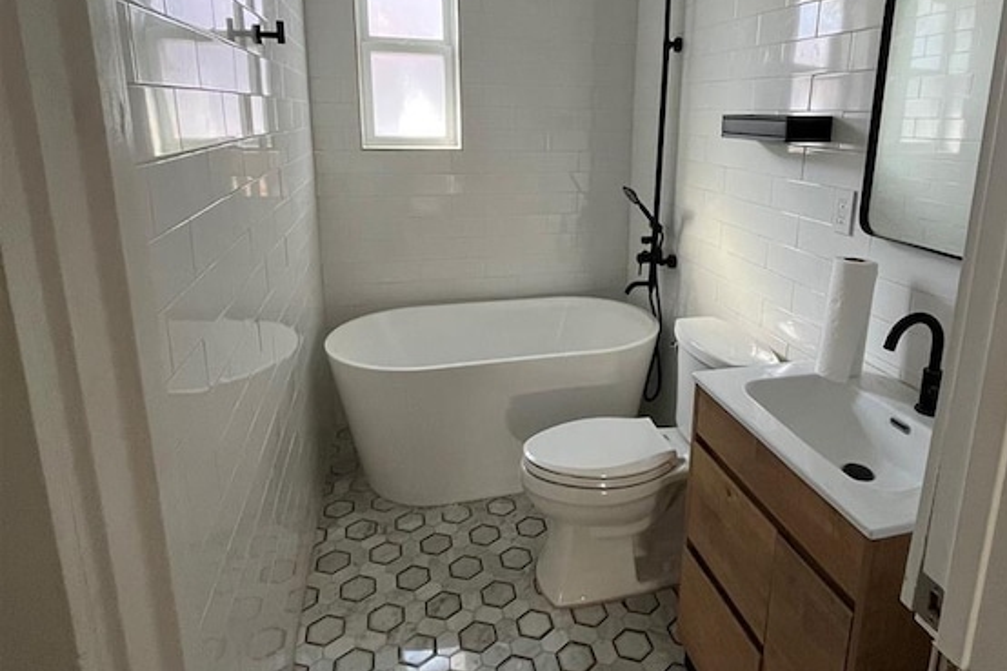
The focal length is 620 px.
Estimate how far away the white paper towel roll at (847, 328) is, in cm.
149.7
